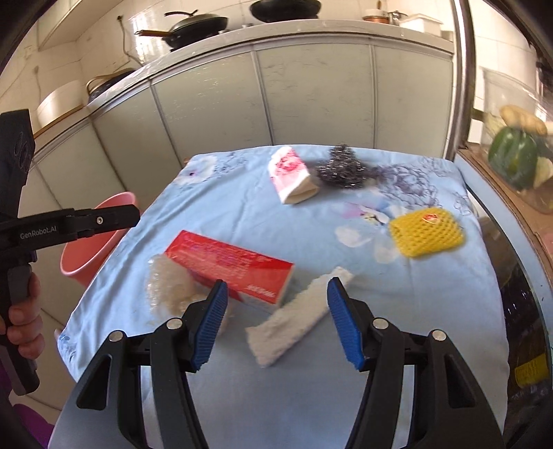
If they were matching objects, which would take up fewer pixels in this wrist-camera shot, the pink-and-white packet near column 290, row 176 or the white foam strip? -> The pink-and-white packet.
Which of the white foam strip or the steel scourer could a straight wire from the camera reach using the shorter length? -> The white foam strip.
